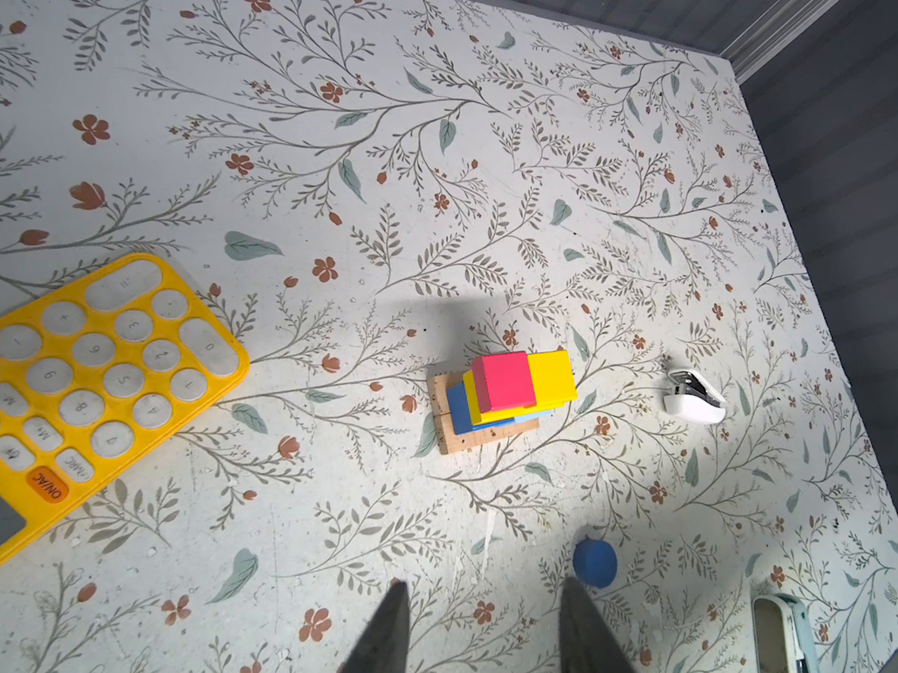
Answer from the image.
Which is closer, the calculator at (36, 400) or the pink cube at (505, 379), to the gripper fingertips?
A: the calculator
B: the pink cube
B

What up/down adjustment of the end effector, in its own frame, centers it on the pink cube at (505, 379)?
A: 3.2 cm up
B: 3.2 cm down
B

